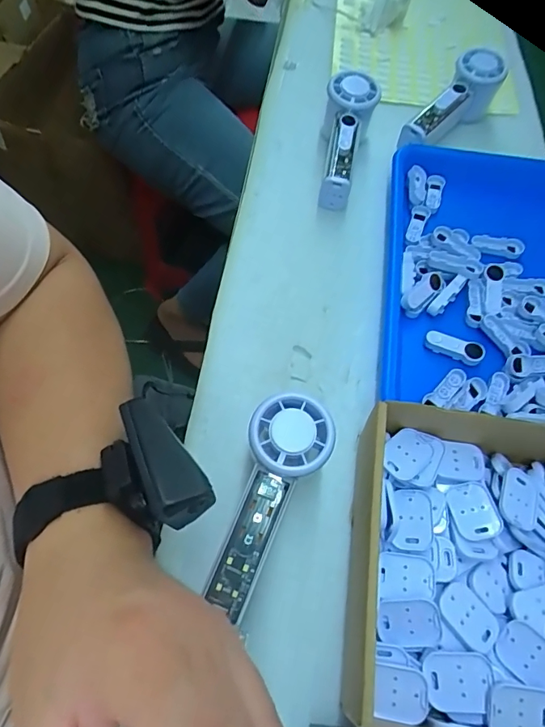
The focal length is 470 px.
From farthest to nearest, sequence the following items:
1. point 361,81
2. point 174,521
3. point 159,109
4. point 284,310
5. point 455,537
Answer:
point 159,109, point 361,81, point 284,310, point 455,537, point 174,521

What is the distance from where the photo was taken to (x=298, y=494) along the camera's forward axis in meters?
0.354

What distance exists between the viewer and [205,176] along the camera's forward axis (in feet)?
2.695

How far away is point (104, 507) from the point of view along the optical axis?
0.232 m

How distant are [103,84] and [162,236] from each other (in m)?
0.408

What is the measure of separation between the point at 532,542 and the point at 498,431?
0.258ft

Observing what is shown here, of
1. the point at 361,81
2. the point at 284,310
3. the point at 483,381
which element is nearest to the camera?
the point at 483,381

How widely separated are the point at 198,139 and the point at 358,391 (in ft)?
2.088

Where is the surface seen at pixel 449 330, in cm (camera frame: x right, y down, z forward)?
(15.8, -2.9, 41.5)

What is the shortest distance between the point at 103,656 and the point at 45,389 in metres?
0.195

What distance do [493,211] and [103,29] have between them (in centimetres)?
66.3

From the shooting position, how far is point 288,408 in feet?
1.048

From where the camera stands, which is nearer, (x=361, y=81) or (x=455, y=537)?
(x=455, y=537)

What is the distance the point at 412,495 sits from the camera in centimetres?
32.7

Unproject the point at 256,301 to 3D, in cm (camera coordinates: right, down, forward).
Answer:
(-1.5, -5.9, 44.1)

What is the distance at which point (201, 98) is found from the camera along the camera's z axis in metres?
0.851

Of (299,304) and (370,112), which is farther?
(370,112)

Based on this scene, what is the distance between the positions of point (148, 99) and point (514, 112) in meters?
0.589

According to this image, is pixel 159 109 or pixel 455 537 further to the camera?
pixel 159 109

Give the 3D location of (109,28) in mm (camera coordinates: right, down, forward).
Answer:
(-256, -526, 732)

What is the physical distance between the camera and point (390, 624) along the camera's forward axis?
29.7 cm

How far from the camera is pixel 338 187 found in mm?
464

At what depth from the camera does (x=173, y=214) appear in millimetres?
1115
